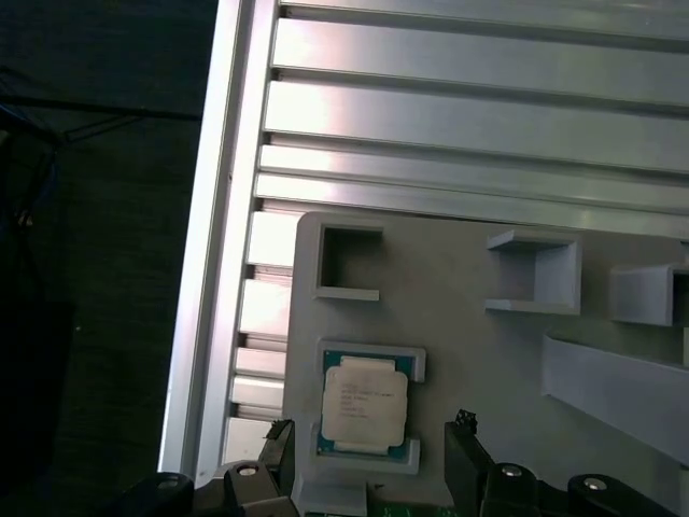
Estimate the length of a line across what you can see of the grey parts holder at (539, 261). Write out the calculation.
Real size ≈ 3.8 cm
Opposite edges: (532, 311), (535, 230)
Size in pixels = √((535 − 532)² + (311 − 230)²) = 81 px
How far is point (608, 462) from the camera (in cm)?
23.0
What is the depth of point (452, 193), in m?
0.248
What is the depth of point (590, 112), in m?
0.247
